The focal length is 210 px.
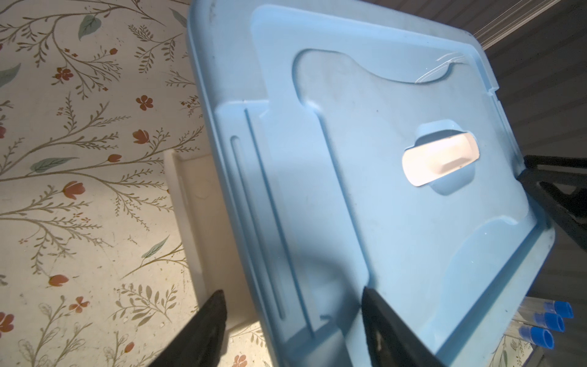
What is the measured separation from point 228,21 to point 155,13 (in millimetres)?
261

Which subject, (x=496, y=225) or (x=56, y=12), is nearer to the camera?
(x=496, y=225)

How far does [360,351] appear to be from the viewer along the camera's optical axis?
0.094 metres

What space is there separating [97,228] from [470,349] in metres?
0.307

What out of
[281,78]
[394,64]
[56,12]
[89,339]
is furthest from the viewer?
[56,12]

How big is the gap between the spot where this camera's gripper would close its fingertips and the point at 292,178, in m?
0.053

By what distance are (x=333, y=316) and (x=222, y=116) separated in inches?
3.72

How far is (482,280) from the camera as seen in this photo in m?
0.150

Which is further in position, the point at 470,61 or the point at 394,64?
the point at 470,61

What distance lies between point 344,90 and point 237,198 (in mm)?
89

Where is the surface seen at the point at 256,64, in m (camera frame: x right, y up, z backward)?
(-0.017, 0.053, -0.097)

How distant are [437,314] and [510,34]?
0.731 m

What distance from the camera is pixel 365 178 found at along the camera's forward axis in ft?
0.384

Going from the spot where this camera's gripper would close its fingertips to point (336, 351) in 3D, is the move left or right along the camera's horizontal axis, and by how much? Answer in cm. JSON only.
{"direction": "right", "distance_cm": 1.8}

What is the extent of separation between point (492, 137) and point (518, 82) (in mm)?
499

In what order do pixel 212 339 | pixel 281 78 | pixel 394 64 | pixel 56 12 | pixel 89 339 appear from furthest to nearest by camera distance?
pixel 56 12 > pixel 89 339 > pixel 394 64 > pixel 281 78 > pixel 212 339

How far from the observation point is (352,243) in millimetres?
103

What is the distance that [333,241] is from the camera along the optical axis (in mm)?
99

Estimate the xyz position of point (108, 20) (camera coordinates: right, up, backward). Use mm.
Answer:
(-215, 178, -238)

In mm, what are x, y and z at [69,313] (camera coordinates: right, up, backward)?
(-193, -104, -176)

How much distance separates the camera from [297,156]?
0.100 meters

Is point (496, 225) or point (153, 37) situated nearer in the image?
point (496, 225)

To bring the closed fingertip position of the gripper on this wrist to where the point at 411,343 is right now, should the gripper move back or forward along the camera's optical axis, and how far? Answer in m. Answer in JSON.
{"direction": "back", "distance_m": 0.031}

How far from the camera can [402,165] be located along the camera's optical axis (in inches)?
5.28

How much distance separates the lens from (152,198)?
0.722 feet

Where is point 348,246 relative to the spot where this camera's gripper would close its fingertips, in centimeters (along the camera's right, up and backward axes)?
(2.8, 2.2, -0.8)

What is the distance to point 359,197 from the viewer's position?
0.367 ft
